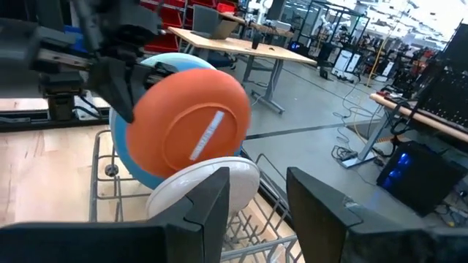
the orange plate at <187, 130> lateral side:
Left
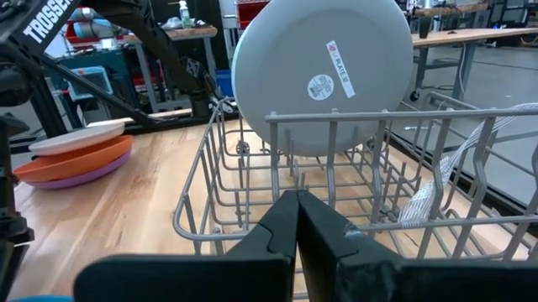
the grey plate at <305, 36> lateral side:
Right
